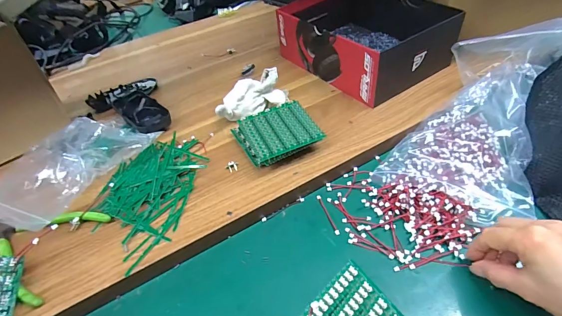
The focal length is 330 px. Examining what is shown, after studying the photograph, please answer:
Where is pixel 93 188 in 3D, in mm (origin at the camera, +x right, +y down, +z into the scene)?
(-243, 39, 422)

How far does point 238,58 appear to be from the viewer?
62.9 centimetres

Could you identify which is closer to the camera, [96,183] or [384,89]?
[96,183]

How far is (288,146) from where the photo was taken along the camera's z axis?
39.4 centimetres

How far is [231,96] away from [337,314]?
1.111ft

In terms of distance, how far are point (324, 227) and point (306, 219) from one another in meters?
0.024

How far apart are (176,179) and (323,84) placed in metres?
0.284

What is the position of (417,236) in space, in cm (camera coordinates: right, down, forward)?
(14.5, 8.3, 34.8)

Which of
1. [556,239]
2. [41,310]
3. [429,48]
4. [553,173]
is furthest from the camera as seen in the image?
[429,48]

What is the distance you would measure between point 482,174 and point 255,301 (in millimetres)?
292

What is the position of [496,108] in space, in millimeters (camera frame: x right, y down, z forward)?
(284, -65, 429)

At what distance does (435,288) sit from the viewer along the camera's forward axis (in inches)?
12.36

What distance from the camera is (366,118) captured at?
1.534 ft

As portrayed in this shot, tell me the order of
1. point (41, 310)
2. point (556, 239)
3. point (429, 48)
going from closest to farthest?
1. point (556, 239)
2. point (41, 310)
3. point (429, 48)

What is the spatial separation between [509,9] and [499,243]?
49.9cm

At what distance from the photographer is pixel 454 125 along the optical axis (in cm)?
43.5

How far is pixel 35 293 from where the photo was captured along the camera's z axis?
1.052 feet

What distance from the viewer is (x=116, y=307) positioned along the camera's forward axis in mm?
332

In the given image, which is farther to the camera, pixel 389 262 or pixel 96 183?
pixel 96 183

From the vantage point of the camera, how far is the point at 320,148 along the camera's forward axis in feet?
1.409

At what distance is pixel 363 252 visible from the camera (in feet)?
1.136

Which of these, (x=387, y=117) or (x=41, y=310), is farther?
(x=387, y=117)

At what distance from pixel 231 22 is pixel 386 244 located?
2.081 ft
